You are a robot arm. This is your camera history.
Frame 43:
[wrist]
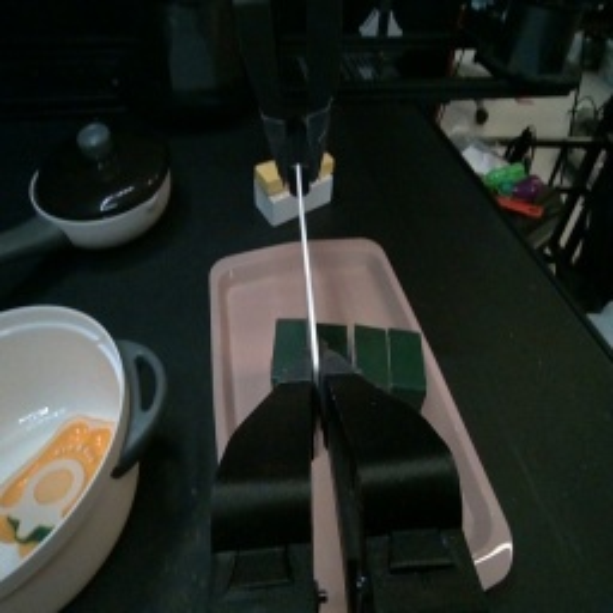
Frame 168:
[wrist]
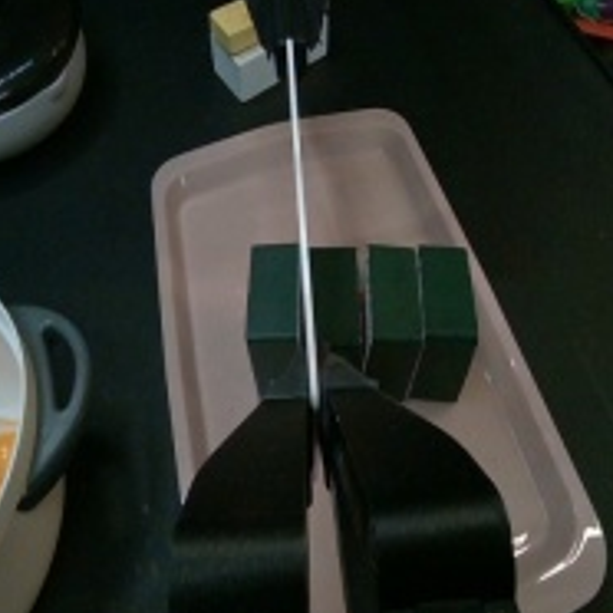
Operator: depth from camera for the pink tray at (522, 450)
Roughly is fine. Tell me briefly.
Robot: 23 cm from the camera.
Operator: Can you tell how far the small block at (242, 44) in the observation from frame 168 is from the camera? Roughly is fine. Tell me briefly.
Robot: Depth: 34 cm.
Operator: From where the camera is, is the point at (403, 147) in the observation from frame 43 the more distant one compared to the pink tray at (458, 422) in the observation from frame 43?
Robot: Yes
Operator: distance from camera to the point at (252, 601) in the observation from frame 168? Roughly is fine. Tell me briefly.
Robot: It's roughly 7 cm from the lens.
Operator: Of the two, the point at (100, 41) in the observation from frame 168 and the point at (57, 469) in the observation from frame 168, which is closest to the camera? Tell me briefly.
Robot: The point at (57, 469) in the observation from frame 168 is closer.
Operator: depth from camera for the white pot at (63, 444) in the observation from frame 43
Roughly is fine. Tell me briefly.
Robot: Estimated at 21 cm.
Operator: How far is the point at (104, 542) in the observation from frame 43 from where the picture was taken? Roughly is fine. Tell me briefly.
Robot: The depth is 19 cm.
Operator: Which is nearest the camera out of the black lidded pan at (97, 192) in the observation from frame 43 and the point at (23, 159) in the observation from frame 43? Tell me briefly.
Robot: Should be the black lidded pan at (97, 192) in the observation from frame 43.
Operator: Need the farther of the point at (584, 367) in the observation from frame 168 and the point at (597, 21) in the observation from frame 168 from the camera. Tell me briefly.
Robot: The point at (597, 21) in the observation from frame 168 is further.
